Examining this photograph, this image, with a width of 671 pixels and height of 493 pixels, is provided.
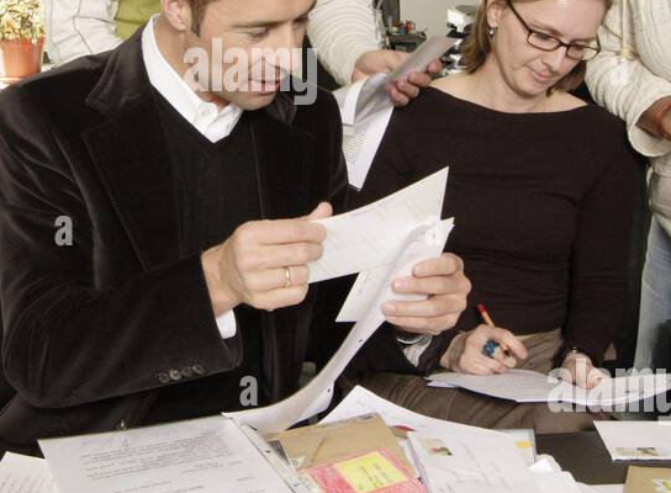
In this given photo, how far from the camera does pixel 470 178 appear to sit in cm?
206

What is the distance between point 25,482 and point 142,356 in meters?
0.19

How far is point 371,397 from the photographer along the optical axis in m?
1.46

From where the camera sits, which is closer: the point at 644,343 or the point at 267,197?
the point at 267,197

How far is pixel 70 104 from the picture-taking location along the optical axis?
1.47 m

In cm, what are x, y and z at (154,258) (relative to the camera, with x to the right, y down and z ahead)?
(-24, 1, 147)

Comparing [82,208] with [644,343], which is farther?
[644,343]

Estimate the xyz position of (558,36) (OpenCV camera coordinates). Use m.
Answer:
(0.39, -0.37, 2.01)

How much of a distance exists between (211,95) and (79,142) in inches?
7.8

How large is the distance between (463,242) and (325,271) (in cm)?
77

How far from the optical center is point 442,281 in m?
1.42

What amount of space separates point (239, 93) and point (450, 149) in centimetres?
68

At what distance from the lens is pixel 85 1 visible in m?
1.86

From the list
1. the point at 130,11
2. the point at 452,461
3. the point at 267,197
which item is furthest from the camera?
the point at 130,11

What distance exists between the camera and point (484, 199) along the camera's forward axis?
205 centimetres

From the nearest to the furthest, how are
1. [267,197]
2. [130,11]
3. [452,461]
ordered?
[452,461] < [267,197] < [130,11]

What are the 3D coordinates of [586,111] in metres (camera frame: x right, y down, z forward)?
(0.46, -0.25, 2.11)

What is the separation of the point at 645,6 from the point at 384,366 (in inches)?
29.8

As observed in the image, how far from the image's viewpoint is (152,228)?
1.47 meters

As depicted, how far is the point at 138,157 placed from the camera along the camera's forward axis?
1.47 metres

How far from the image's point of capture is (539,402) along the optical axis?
5.55 ft

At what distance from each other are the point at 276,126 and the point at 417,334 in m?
0.40

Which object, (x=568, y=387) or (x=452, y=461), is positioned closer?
(x=452, y=461)
